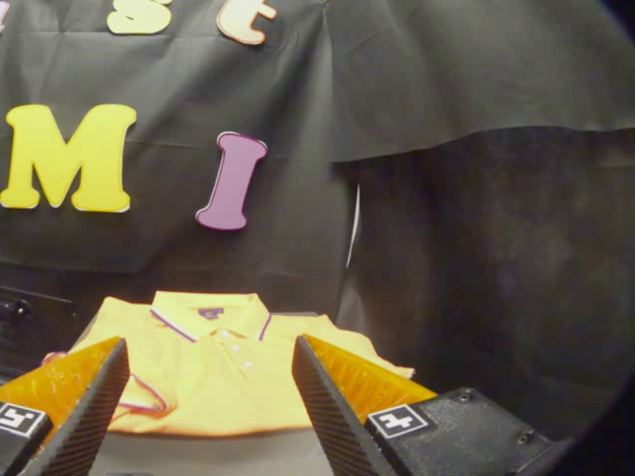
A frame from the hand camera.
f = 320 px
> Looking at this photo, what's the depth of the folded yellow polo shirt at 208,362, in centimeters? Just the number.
32.5
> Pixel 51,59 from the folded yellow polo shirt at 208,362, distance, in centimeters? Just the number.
92.6
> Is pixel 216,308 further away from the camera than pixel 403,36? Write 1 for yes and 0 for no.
0
